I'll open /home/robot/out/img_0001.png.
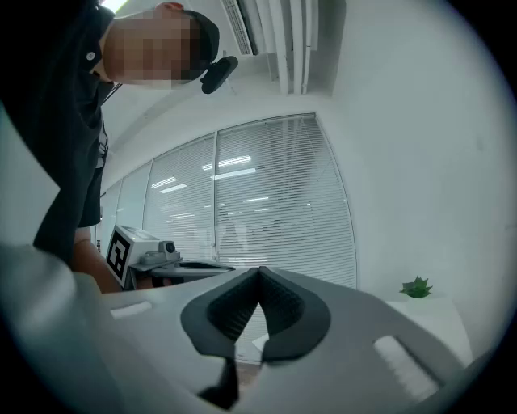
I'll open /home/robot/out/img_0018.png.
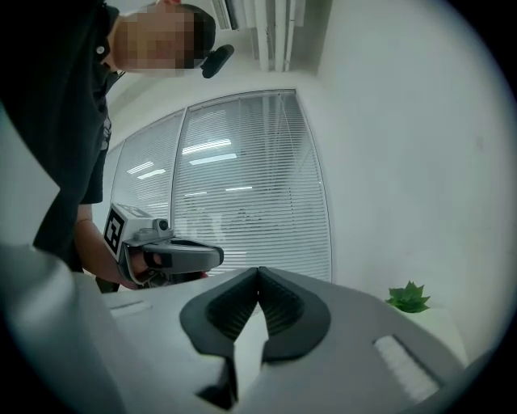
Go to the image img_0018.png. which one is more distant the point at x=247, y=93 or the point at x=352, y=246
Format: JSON {"estimate": "point at x=247, y=93"}
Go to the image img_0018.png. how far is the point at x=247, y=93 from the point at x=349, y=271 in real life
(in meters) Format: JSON {"estimate_m": 1.729}
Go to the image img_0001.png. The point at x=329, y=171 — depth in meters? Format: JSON {"estimate_m": 0.953}
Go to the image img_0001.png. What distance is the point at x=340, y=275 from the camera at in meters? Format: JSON {"estimate_m": 0.777}
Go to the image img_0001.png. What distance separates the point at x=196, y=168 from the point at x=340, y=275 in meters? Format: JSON {"estimate_m": 1.691}
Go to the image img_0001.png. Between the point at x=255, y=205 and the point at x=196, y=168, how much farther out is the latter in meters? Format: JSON {"estimate_m": 0.211}
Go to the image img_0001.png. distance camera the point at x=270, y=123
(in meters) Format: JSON {"estimate_m": 1.163}
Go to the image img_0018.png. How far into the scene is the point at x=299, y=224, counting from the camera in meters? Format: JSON {"estimate_m": 0.767}
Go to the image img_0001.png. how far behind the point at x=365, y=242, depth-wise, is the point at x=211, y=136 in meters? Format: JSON {"estimate_m": 0.528}
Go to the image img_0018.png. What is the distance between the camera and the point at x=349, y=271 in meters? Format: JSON {"estimate_m": 0.659}
